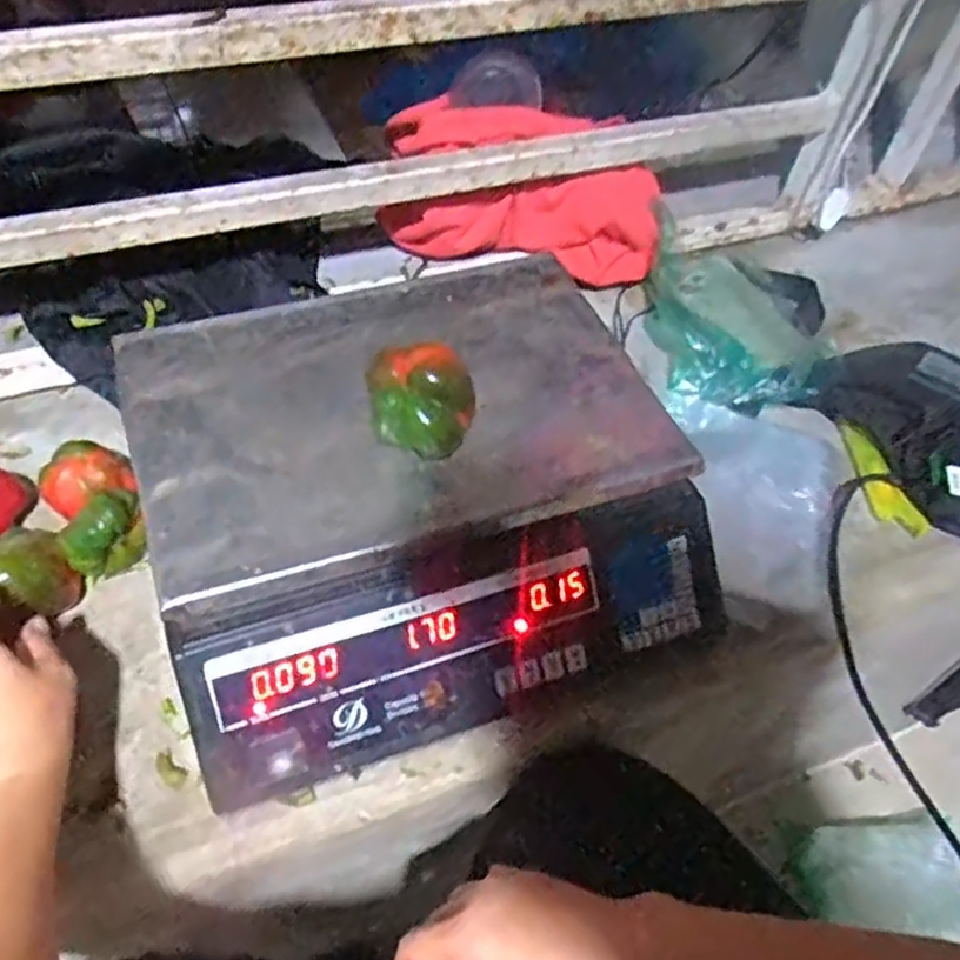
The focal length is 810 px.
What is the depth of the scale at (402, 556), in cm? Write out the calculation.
Opposite edges: (154, 572), (704, 462)
Physical size ≈ 38.0 cm
Size in pixels = √((704 − 154)² + (572 − 462)²) = 561 px
Distance from the camera = focal length × physical size ÷ size in pixels = 810 × 38.0 ÷ 561 = 54.9 cm
